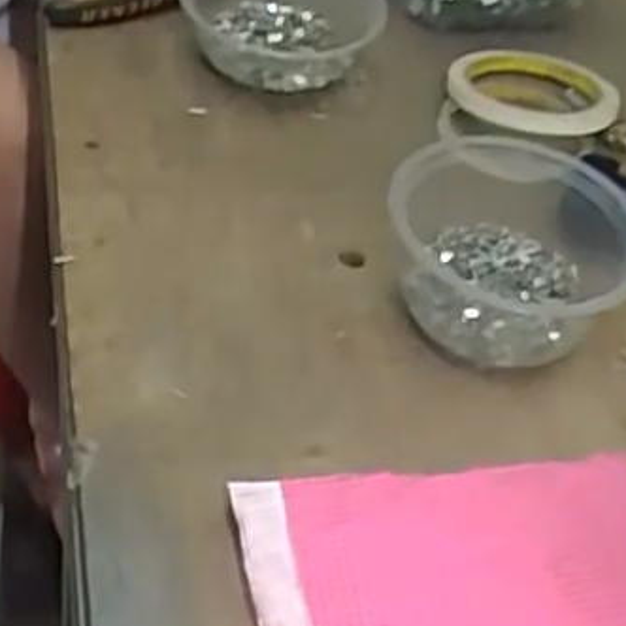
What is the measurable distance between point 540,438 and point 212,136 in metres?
0.243

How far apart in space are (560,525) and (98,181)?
10.75 inches

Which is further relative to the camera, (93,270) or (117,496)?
(93,270)

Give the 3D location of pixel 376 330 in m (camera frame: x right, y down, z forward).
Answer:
(0.029, 0.008, 0.536)

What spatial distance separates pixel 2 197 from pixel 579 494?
0.523 m

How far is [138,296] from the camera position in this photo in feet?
1.770

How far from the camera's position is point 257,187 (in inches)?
23.57

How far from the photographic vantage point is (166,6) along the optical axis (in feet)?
2.236

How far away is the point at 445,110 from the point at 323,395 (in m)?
0.222

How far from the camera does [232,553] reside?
44.4 cm

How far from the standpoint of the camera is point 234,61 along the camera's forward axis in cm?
64.2

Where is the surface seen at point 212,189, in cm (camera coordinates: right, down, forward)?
(-5.2, -6.3, 59.4)

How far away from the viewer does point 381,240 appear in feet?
1.860

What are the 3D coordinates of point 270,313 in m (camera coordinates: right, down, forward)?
(-0.020, 0.000, 0.540)

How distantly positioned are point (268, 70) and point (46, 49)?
135mm

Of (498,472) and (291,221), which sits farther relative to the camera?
(291,221)

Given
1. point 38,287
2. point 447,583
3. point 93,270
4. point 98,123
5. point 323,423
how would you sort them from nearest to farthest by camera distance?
1. point 447,583
2. point 323,423
3. point 93,270
4. point 98,123
5. point 38,287

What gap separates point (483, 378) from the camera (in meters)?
0.530

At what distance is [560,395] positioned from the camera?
529 millimetres

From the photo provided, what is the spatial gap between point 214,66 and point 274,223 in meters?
0.121

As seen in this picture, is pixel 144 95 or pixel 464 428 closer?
pixel 464 428

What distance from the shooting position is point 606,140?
0.651 m

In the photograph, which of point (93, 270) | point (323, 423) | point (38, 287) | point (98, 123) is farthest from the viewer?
point (38, 287)
